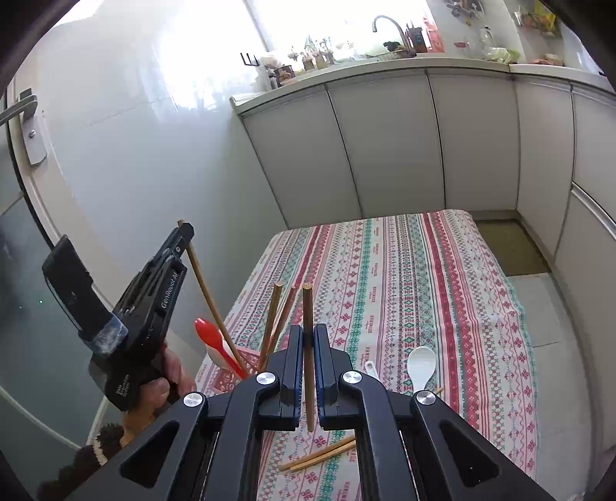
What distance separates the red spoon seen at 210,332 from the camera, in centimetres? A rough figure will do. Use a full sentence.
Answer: From the lens, the red spoon seen at 210,332 is about 28 centimetres away.
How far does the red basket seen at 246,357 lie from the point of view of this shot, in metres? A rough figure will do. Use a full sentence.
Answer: The camera is separated from the red basket seen at 246,357 by 0.32 metres.
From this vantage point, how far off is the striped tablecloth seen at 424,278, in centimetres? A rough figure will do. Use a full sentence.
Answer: The striped tablecloth seen at 424,278 sits 44 centimetres from the camera.
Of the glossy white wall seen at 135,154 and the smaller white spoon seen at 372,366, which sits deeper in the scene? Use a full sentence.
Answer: Comparing how far the glossy white wall seen at 135,154 and the smaller white spoon seen at 372,366 are from the camera, the farther is the glossy white wall.
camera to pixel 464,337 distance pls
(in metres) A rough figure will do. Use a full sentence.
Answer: Pixel 464,337 lies at roughly 0.31 metres from the camera.
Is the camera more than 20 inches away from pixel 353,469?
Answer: nope
